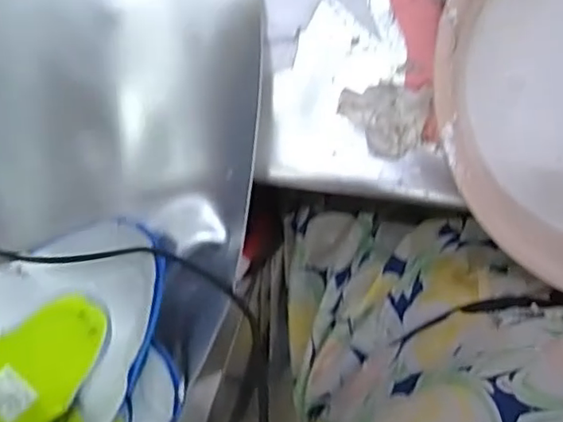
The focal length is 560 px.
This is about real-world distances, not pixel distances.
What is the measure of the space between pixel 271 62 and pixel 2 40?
237 millimetres

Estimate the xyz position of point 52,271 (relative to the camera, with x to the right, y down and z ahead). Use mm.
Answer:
(-186, 45, 537)

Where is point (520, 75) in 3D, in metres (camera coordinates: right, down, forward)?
(0.194, -0.110, 0.417)

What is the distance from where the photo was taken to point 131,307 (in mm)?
510

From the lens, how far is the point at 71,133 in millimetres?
531

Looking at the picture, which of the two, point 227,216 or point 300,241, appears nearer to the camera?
point 227,216

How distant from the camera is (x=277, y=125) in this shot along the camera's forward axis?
501 millimetres

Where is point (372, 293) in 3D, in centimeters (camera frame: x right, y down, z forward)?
(8.5, 7.3, 52.0)

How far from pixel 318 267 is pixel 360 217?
0.064 metres

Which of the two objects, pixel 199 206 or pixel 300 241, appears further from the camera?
pixel 300 241

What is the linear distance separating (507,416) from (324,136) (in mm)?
290

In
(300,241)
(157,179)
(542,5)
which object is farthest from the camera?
(300,241)

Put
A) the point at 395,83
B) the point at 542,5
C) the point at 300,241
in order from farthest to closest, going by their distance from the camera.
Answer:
the point at 300,241, the point at 395,83, the point at 542,5

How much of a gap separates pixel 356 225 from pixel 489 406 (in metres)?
0.301

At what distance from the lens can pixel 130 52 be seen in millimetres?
510

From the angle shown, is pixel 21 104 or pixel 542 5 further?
pixel 21 104

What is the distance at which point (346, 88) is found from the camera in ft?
1.571

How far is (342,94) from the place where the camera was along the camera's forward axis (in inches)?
18.88

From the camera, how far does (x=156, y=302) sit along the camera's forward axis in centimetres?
48.0

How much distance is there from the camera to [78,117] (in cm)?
52.8

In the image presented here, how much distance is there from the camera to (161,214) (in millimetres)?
519

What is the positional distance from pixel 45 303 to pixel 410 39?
1.230 feet

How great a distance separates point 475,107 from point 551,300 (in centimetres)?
16.3
